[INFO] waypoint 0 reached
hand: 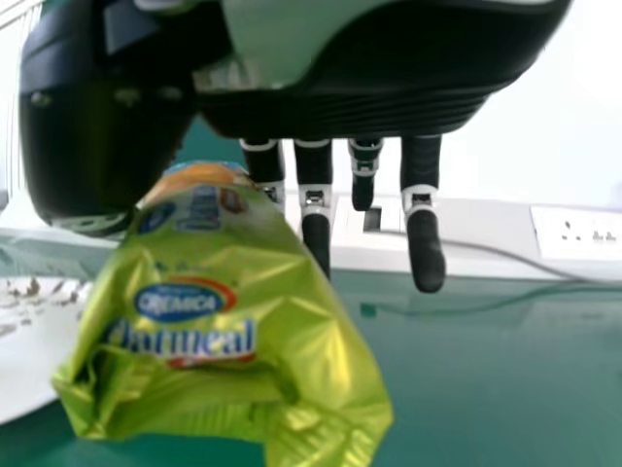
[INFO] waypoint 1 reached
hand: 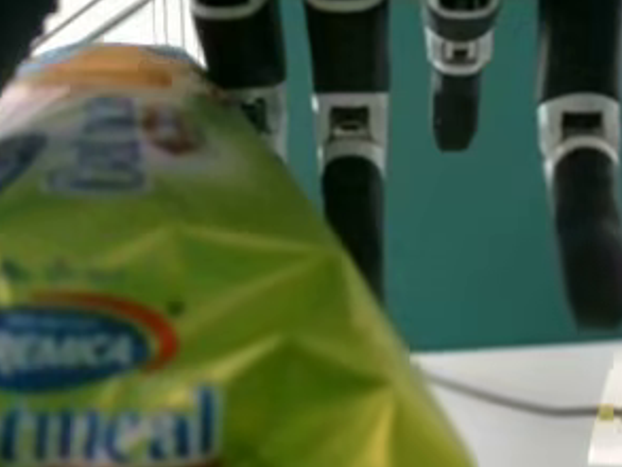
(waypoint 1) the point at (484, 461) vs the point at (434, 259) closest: The point at (484, 461).
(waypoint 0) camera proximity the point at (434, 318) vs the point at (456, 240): The point at (434, 318).
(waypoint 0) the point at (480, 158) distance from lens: 0.543 meters.
